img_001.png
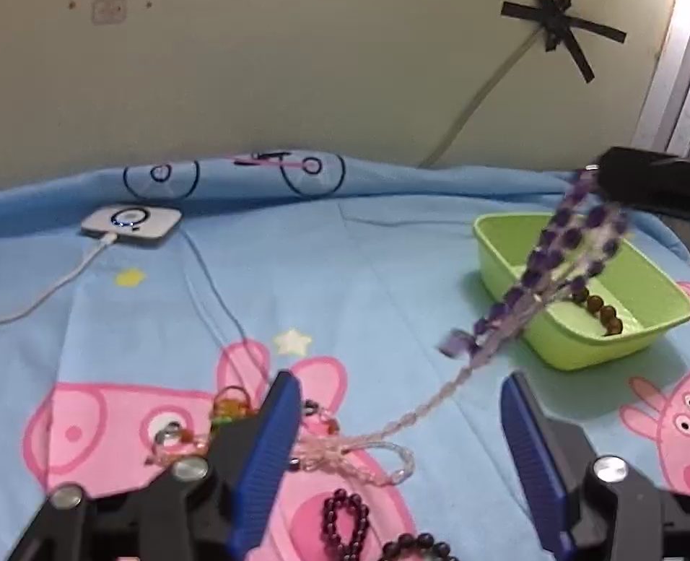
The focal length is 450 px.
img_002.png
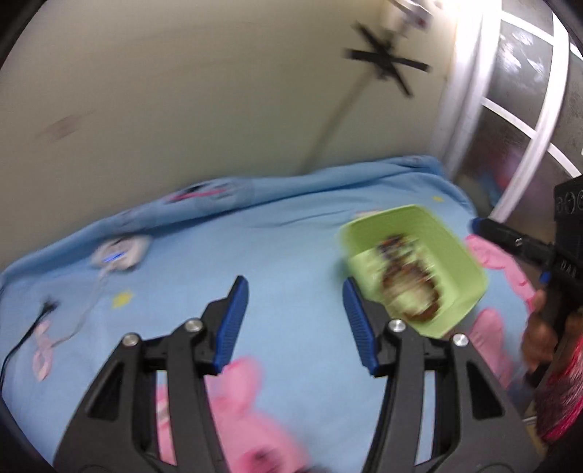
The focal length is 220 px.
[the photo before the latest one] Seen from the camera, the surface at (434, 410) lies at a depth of two hundred seventy millimetres.
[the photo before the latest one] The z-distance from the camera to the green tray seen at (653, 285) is three hundred forty-five millimetres.
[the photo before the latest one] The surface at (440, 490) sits two hundred twenty-five millimetres from the camera.
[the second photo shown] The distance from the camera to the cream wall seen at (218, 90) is two hundred thirty millimetres.
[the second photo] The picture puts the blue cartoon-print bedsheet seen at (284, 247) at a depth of two hundred ninety-one millimetres.
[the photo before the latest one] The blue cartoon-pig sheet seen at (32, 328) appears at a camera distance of two hundred seventy-nine millimetres.
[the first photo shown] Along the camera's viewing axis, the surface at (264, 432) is ninety-four millimetres out.
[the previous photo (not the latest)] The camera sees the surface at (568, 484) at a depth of seventy millimetres.
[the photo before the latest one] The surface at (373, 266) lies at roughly three hundred ninety millimetres from the camera.
